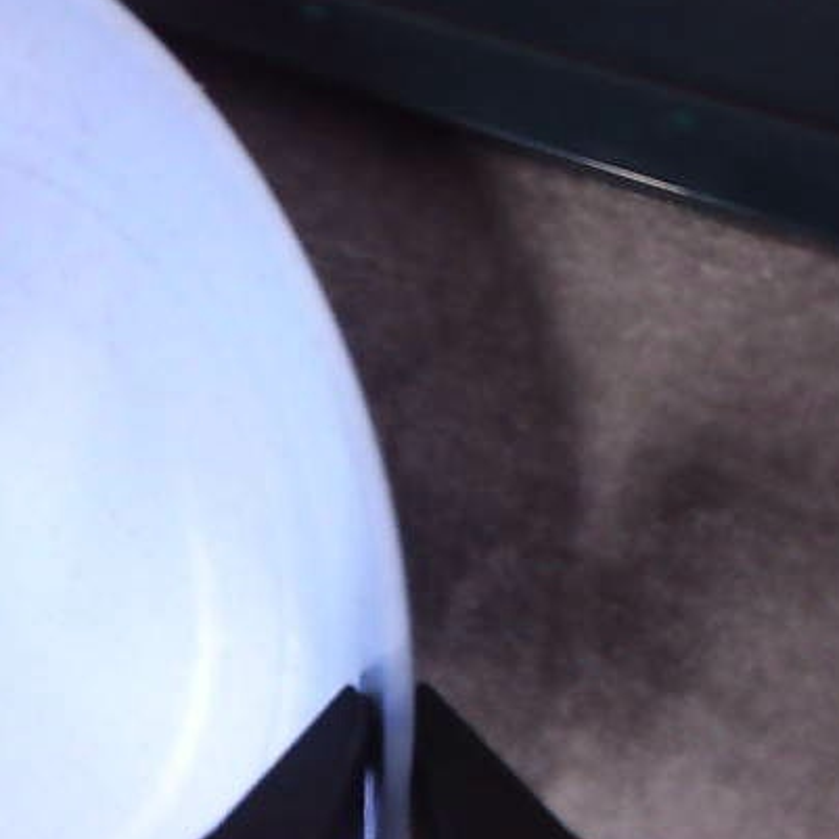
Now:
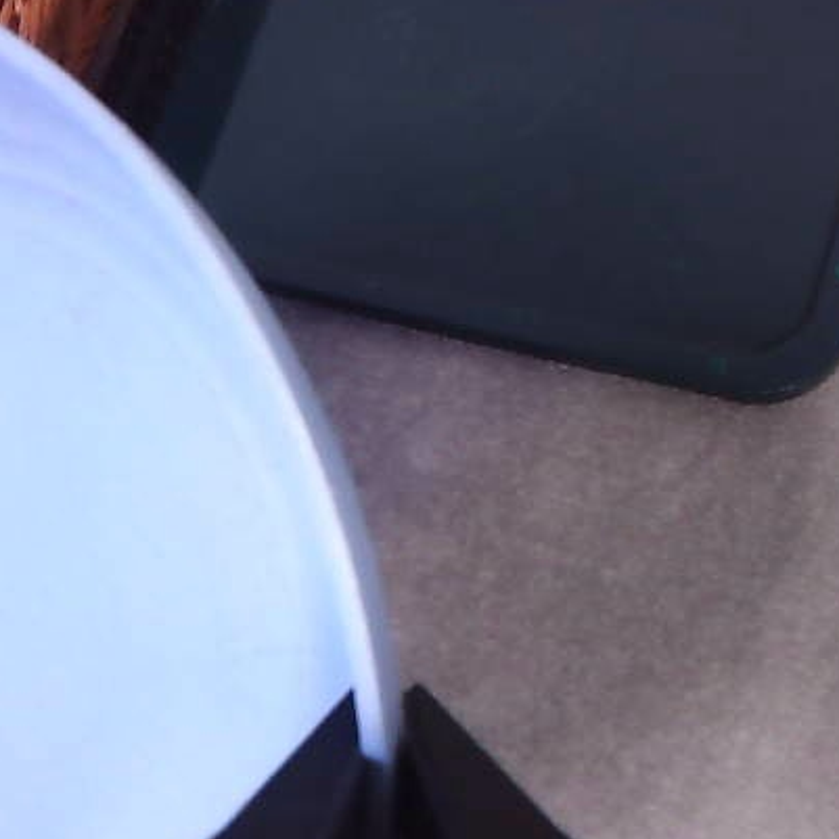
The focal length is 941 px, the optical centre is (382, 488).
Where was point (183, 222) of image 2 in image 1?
moved
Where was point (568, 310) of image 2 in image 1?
[804, 97]
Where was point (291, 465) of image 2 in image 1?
moved
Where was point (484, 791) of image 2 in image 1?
on the gripper
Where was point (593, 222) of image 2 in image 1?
out of view
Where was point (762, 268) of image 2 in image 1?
out of view
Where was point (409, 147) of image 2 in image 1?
out of view
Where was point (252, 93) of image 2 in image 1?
out of view
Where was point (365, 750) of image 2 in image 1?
on the gripper
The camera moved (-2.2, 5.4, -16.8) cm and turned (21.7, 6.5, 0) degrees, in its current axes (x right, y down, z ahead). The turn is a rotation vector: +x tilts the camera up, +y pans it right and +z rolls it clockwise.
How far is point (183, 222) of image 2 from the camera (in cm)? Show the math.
Same point in image 1: it moved, so can't triangulate
Depth by eye ~ 9.9 cm
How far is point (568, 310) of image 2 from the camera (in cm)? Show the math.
Same point in image 1: (804, 97)
Lens distortion: small
Without the rotation = (804, 97) rotated by (-21.7, -6.5, 0) degrees = (655, 482)
Parallax in y = 482 - 310 = 172 px
Pixels from centre = 482 - 488 = -6 px
Depth = (focal length * move down - pixels from centre * move ahead) / parallax = (941 * 5.4 - (-6) * (-16.8)) / 172 = (5081.4 - 100.8) / 172 = 4980.6 / 172 = 29.0 cm
